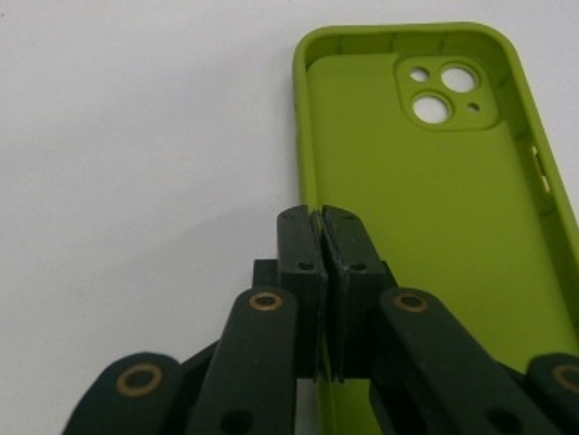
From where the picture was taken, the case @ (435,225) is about 11cm away.
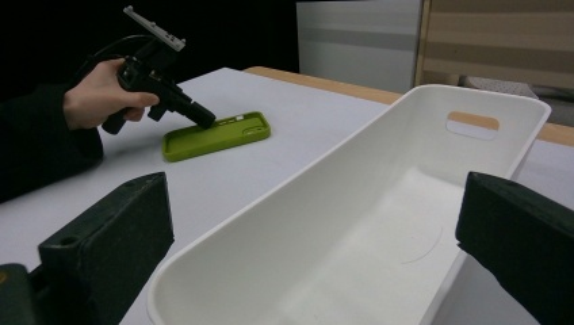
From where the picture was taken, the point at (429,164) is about 30cm away.
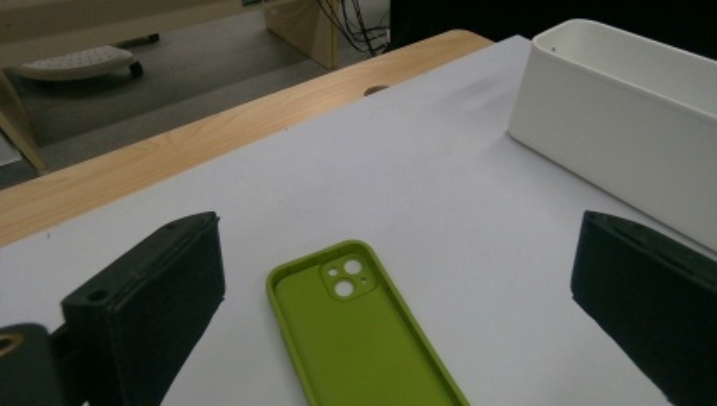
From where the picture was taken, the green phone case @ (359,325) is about 23cm away.
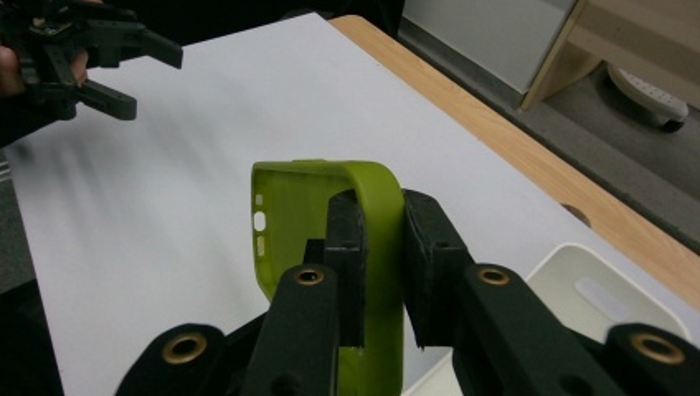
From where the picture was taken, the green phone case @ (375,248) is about 9cm away.
